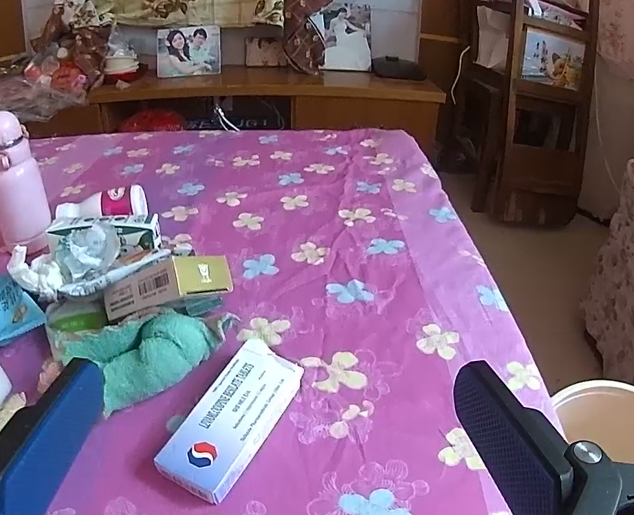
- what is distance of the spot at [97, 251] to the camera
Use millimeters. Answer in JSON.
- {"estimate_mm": 356}
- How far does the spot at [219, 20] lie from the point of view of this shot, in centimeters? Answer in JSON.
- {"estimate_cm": 140.0}
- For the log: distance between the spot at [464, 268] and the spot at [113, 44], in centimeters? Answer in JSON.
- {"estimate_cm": 154.7}
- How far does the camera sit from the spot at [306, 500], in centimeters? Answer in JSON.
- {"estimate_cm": 22.7}
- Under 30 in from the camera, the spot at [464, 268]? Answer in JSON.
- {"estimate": true}
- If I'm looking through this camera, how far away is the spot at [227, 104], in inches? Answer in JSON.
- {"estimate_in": 57.7}
